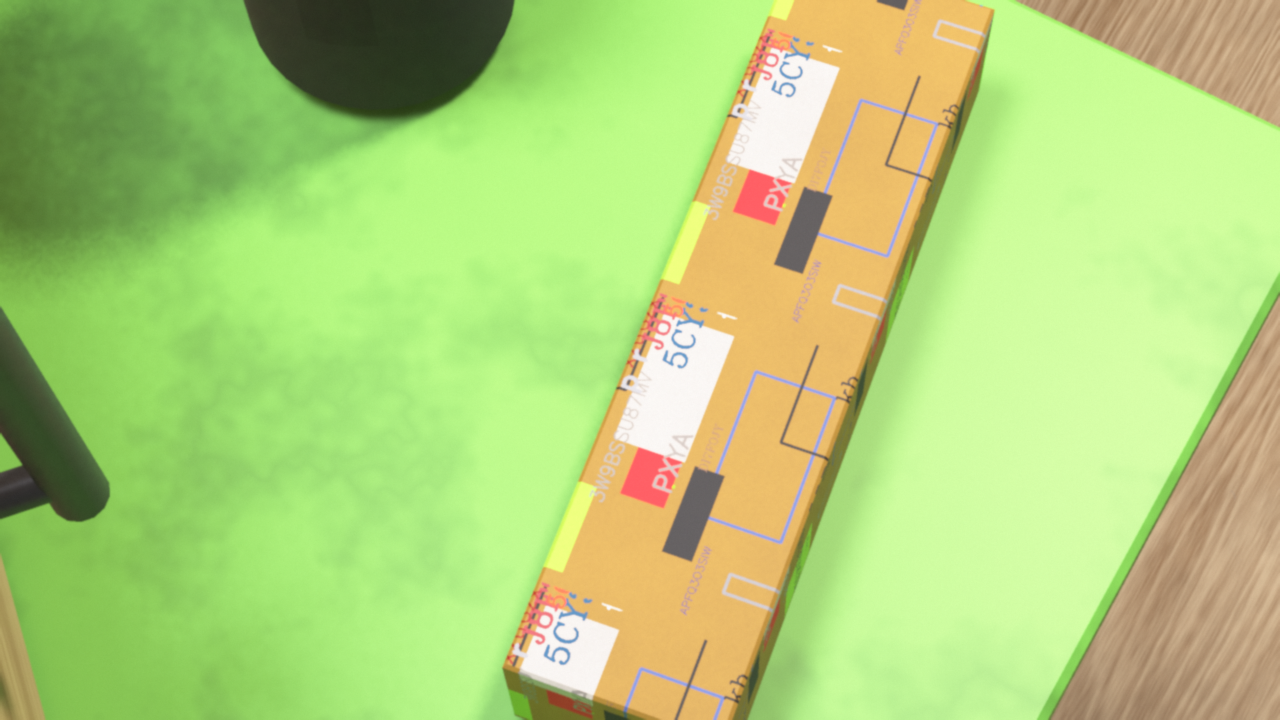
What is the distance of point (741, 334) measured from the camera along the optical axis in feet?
1.747

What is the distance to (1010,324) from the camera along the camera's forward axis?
22.53 inches

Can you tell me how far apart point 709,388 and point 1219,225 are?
5.17 inches

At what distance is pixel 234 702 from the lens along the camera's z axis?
543 millimetres

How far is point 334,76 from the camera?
1.897 ft

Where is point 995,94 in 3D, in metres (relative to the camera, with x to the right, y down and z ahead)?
(0.081, -0.061, 0.595)

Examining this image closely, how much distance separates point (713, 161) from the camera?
1.798 ft

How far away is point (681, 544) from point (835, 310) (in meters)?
0.060

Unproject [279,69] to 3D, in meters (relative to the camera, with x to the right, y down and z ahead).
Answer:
(-0.082, -0.066, 0.593)

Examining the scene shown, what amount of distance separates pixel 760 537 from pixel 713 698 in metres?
0.034

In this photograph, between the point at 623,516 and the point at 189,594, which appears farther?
the point at 189,594

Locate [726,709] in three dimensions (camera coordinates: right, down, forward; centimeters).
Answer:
(1.7, 6.7, 50.2)

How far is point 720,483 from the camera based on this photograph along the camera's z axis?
52.0 centimetres

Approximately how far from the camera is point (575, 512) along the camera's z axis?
0.518m

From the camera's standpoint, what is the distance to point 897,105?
552 mm

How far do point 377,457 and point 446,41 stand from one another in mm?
93

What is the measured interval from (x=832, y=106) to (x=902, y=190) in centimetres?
2.4

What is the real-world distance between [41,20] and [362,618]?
6.58 inches

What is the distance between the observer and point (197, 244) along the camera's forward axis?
0.585 metres

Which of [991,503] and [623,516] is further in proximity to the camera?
[991,503]
